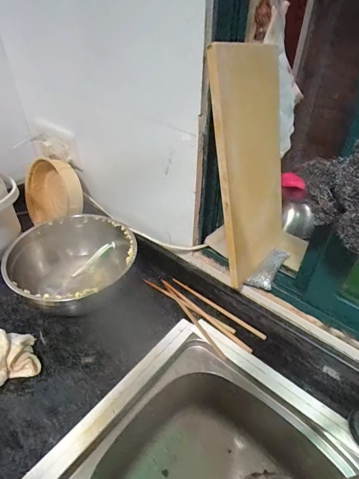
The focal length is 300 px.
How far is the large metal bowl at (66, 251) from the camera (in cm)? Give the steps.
Edge pixels: (2, 277), (136, 240)
True size ≈ 29.8 cm
Size in the image = √((136 - 2)² + (277 - 240)²) = 139 px
Distance = focal length × true size / size in the image = 300 × 29.8 / 139 = 64.3 cm
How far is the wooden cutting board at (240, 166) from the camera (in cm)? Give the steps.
Edge pixels: (229, 41), (237, 288)
True size ≈ 43.7 cm
Size in the image = √((237 - 229)² + (288 - 41)²) = 247 px
Distance = focal length × true size / size in the image = 300 × 43.7 / 247 = 53.1 cm
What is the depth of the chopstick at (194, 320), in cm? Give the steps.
Edge pixels: (162, 280), (223, 360)
True size ≈ 20.7 cm
Size in the image = √((223 - 162)² + (360 - 280)²) = 101 px
Distance = focal length × true size / size in the image = 300 × 20.7 / 101 = 61.5 cm
